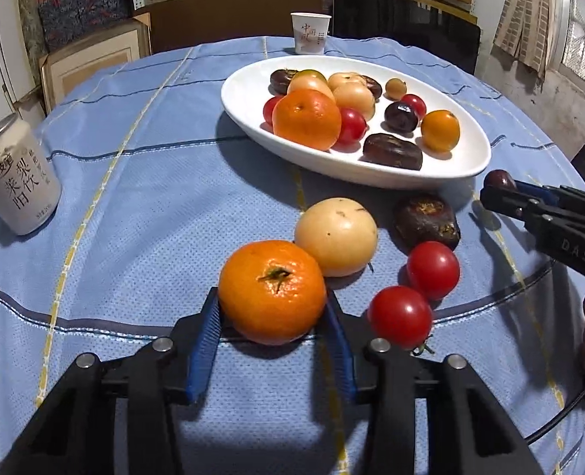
1. Tell me how far into the scene the mandarin at (271, 290) sits, measured from the camera.
As far as I can tell, the mandarin at (271, 290) is 0.094 m from the camera.
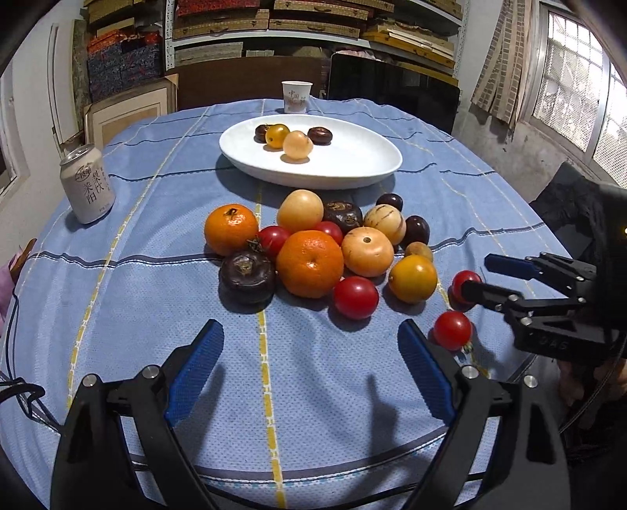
2. Tell me how far into the scene the white plate at (353, 177) sits, measured from the camera.
As far as I can tell, the white plate at (353, 177) is 0.229 m from the camera.
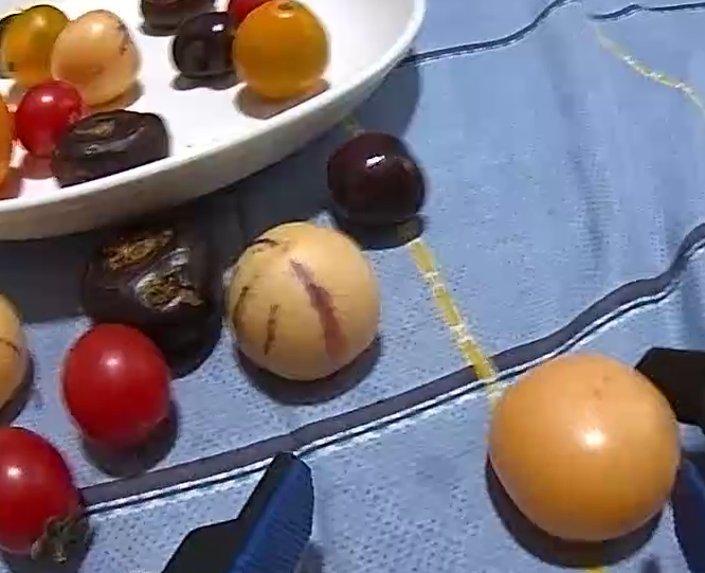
3. Tell me how far into the scene the striped pale fruit at (302, 300) sits, measured from the camera.
As far as I can tell, the striped pale fruit at (302, 300) is 0.149 m from the camera.
